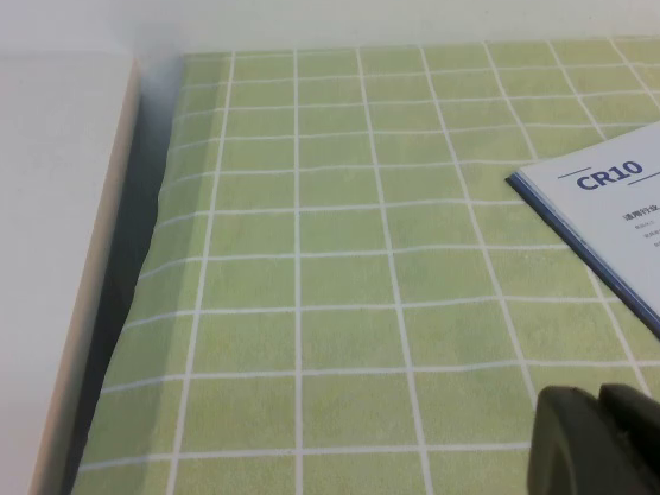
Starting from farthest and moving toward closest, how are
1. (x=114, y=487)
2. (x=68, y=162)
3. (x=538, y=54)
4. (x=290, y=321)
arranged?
(x=538, y=54)
(x=68, y=162)
(x=290, y=321)
(x=114, y=487)

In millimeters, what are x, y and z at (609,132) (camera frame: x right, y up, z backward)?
(194, 80, -510)

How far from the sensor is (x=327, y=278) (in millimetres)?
391

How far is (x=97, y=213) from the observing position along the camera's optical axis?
0.439 m

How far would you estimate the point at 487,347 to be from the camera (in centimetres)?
35.0

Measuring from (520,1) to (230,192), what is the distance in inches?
12.65

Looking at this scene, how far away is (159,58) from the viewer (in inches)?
24.74

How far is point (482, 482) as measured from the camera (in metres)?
0.292

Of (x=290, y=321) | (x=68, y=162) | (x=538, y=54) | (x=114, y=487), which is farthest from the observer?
(x=538, y=54)

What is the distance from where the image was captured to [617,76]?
577mm

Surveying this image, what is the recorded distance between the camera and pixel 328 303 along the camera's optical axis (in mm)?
375

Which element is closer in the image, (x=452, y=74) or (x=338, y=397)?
(x=338, y=397)

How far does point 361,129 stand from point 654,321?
241 millimetres

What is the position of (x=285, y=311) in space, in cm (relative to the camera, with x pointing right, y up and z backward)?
(-2.3, -3.3, -37.0)

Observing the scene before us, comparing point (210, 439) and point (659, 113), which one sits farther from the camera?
point (659, 113)

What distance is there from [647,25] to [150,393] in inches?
21.07

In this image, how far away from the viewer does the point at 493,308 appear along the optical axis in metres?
0.371

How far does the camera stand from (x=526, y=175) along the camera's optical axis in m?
0.462

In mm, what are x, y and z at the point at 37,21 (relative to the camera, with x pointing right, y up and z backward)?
(-245, 189, -600)

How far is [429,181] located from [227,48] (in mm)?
258

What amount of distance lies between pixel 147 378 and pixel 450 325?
0.150 meters

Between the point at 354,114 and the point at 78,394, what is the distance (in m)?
0.288

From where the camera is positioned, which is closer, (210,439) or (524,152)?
(210,439)
